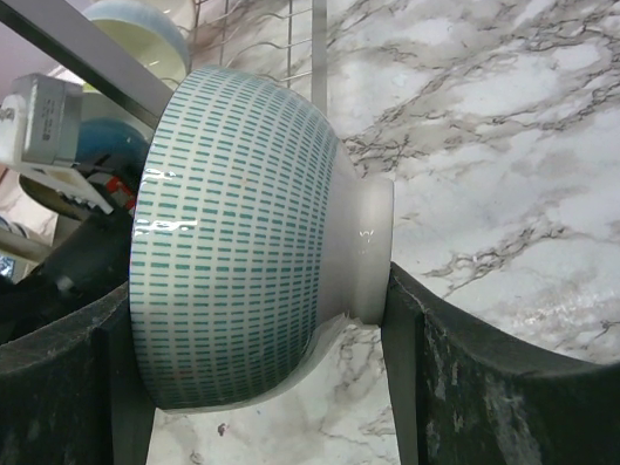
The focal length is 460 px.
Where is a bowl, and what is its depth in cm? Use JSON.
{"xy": [261, 236], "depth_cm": 10.6}
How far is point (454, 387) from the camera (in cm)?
7.5
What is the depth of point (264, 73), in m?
0.51
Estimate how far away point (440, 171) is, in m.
0.37
